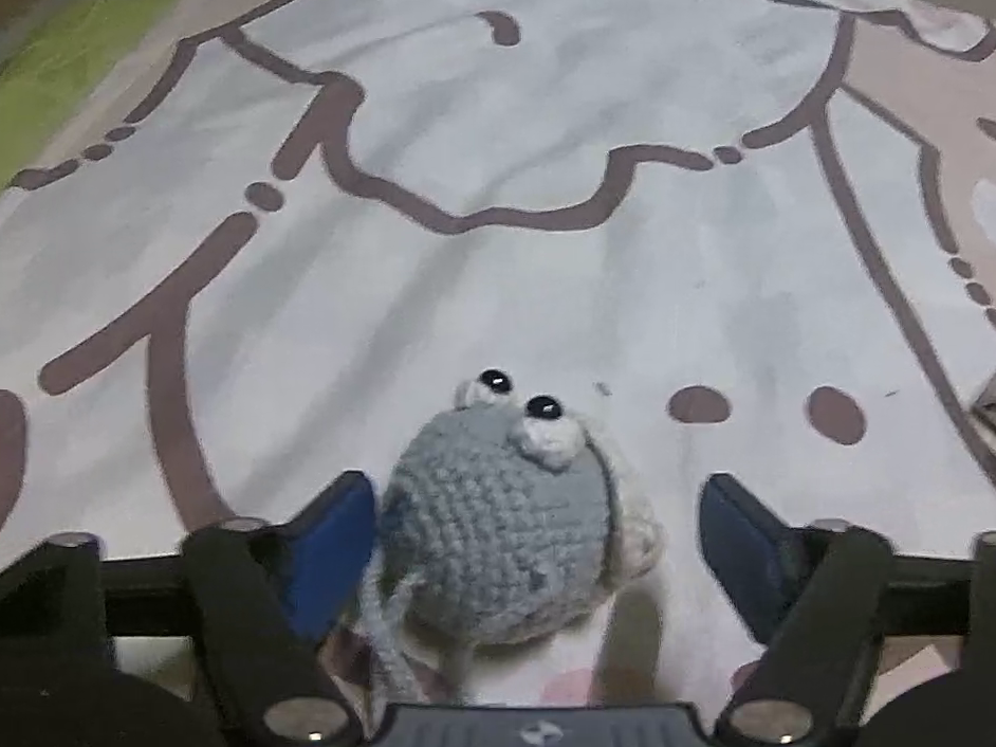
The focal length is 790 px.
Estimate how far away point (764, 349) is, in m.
0.24
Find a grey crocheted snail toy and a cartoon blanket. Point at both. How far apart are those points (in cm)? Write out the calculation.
Grey crocheted snail toy: pixel (514, 520), depth ≈ 14.2 cm
Cartoon blanket: pixel (760, 214), depth ≈ 29.8 cm
Gap across the image ≈ 11.7 cm
Depth gap = 29.8 − 14.2 = 15.6 cm
Straight-line distance = √(gap across the image² + depth gap²) = √(11.7² + 15.6²) = 19.5 cm
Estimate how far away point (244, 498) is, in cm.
17.2
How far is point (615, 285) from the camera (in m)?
0.26
